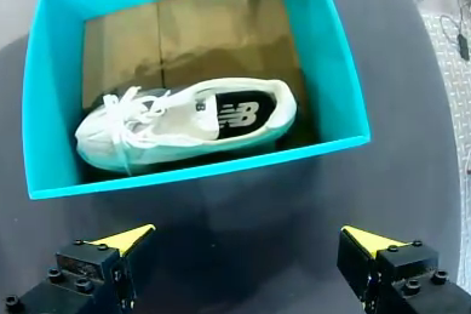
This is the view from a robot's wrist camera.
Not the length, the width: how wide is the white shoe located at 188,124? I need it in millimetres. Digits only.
76
